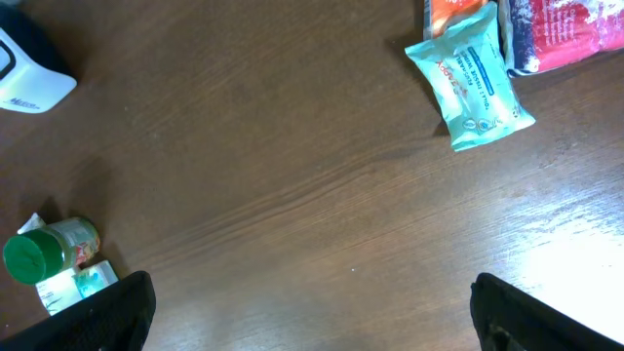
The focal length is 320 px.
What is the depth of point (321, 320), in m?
0.41
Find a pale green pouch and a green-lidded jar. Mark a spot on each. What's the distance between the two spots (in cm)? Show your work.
Pale green pouch: at (458, 58), depth: about 28.6 cm
Green-lidded jar: at (53, 248), depth: about 39.5 cm
Difference across the image: about 50.0 cm
Depth difference = 39.5 - 28.6 = 10.9 cm
Straight-line distance = sqrt(difference across the image^2 + depth difference^2) = sqrt(50.0^2 + 10.9^2) = 51.2 cm
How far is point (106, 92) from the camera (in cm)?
42.4
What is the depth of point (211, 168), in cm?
40.9
